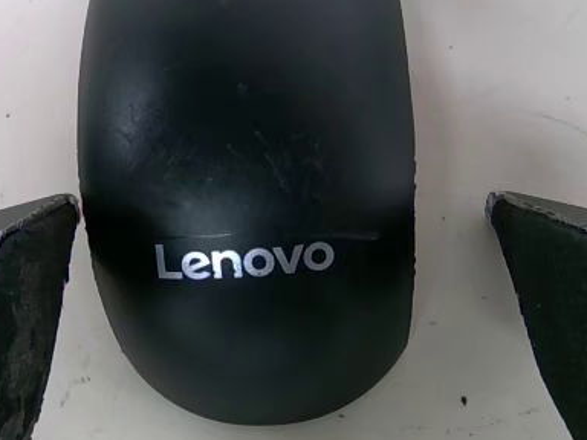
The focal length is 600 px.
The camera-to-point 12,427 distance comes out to 7.0cm.
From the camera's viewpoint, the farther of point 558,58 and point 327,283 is point 558,58.
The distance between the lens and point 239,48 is 9.2cm.
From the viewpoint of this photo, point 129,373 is 10.8cm away.
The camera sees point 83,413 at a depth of 10.6cm.
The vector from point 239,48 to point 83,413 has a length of 7.0cm.
